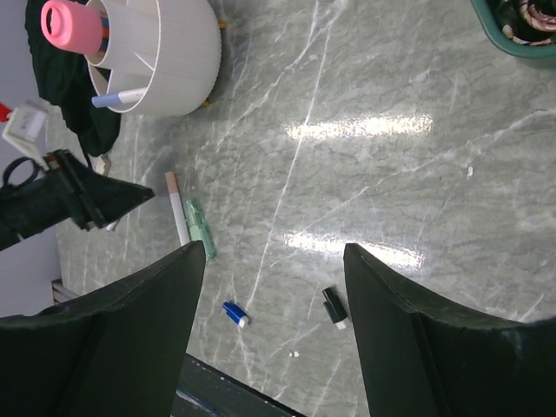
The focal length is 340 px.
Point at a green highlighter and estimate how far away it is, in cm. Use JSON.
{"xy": [200, 232], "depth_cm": 44.2}
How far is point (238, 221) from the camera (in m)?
0.41
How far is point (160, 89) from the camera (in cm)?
34.1
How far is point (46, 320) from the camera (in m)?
0.06
